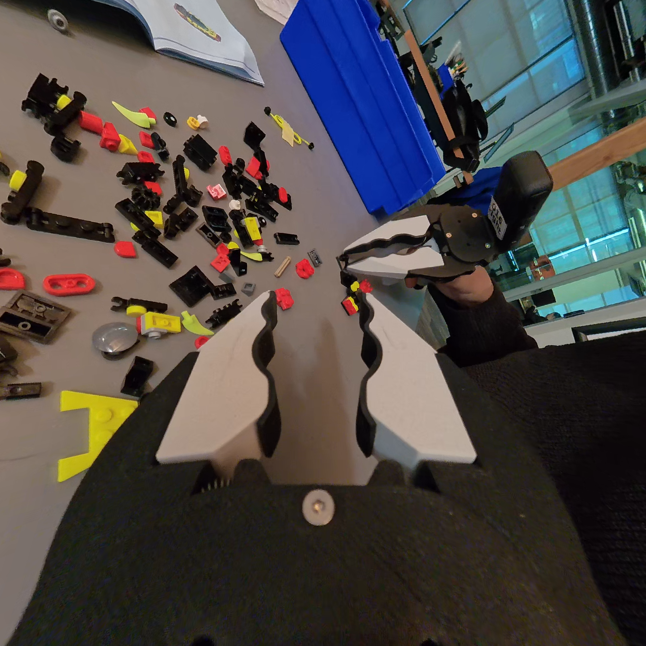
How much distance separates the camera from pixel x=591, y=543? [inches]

6.5 inches

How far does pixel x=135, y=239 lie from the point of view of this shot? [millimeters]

139 millimeters

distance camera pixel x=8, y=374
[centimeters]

9.4 centimeters

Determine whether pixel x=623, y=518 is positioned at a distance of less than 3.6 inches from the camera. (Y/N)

N

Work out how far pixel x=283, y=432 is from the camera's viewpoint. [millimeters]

175 millimeters

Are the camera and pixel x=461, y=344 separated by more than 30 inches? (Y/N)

N

